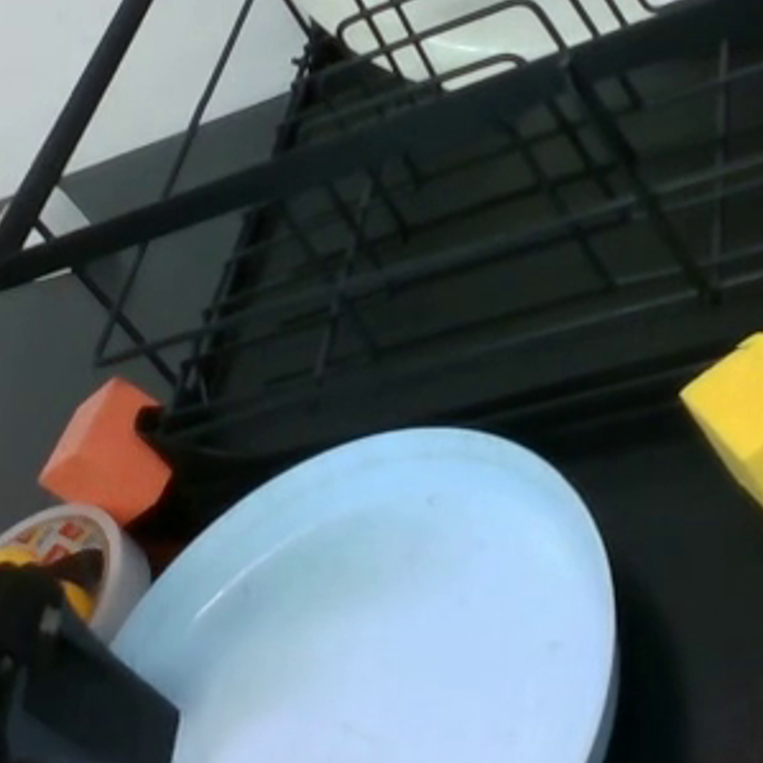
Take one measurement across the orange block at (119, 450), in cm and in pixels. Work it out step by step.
Real span: about 4.5 cm
Opposite edges: (90, 504), (150, 397)
Apparent span = sqrt((150 - 90)^2 + (504 - 397)^2) = 123 px
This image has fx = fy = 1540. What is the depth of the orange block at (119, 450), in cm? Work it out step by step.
Depth = focal length * real span / apparent span = 1540 * 4.5 / 123 = 56.3 cm
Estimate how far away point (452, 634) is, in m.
0.46
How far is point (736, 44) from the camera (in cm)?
59.7
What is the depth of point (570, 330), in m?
0.52
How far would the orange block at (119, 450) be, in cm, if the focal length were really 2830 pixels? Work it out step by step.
Depth = focal length * real span / apparent span = 2830 * 4.5 / 123 = 103.5 cm
